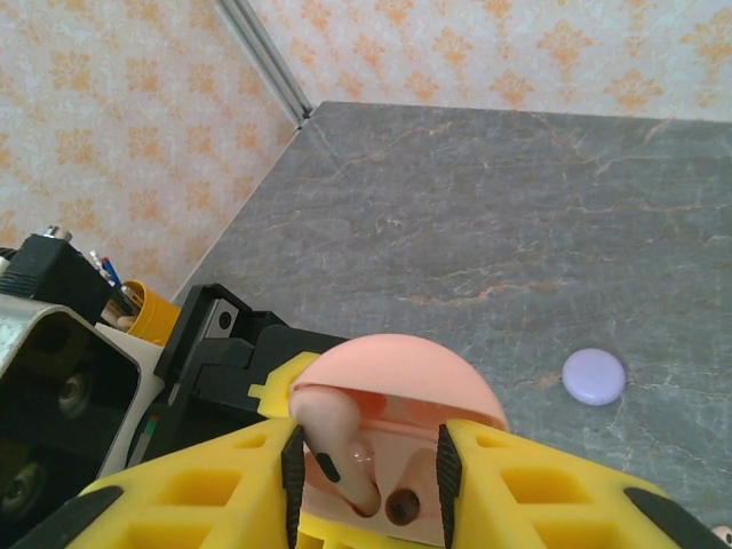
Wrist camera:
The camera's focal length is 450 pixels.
Input: What depth does the camera see the pink charging case located at (395, 366) at, in inches? Format: JSON
Output: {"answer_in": 3.8}
Input: Tell me the distance from the viewpoint to the spot at pixel (432, 499). Measure in inches. Format: JSON
Output: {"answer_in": 4.3}
Input: Which is the far one, the spot at pixel (697, 181) or the spot at pixel (257, 453)? Format: JSON
Output: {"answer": "spot at pixel (697, 181)"}
Input: Find the distance between the spot at pixel (130, 235) and the camera. Measure in inches. Format: JSON
Output: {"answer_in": 27.3}
Input: If I'm looking through this camera, how far away is the spot at pixel (236, 69), in inches? Format: JSON
Output: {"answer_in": 29.9}
